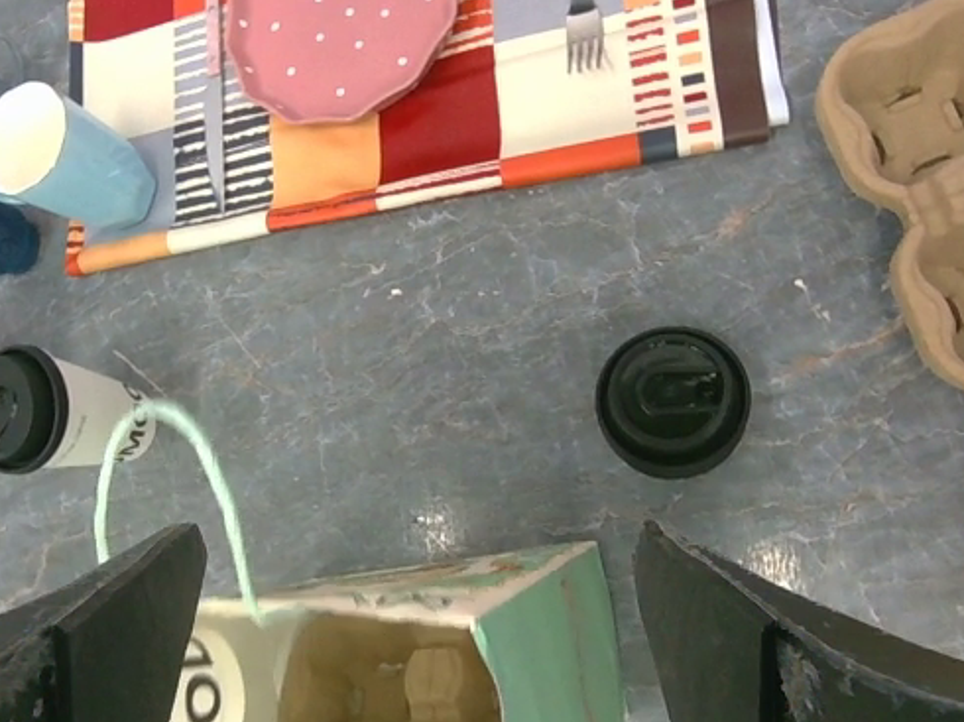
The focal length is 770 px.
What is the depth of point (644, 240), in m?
0.504
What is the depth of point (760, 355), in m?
0.473
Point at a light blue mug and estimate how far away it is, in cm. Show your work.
Location: (52, 158)
Endpoints: (49, 211), (87, 112)
Size in pixels = √((87 - 49)² + (211 - 112)²) = 106 px
Physical size ≈ 7.8 cm
Distance = focal length × physical size / size in pixels = 770 × 7.8 / 106 = 56.7 cm
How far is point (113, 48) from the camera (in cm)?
67.1
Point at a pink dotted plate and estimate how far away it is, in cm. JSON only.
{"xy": [333, 36], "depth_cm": 58.8}
